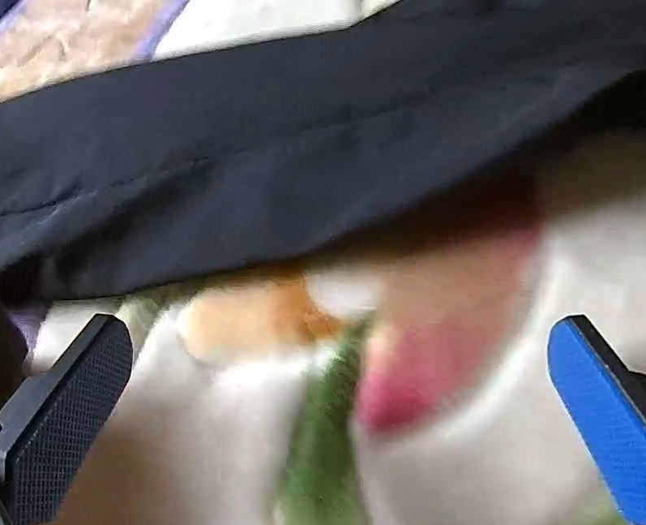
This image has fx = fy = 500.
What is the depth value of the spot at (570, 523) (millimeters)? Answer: 101 mm
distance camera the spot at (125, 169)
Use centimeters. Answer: 16.0 cm
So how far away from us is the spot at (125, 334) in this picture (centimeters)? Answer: 11.1 cm
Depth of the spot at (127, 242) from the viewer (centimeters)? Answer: 15.1 cm
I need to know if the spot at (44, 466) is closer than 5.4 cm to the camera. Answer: nope
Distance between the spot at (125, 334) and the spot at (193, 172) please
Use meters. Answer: 0.065 m
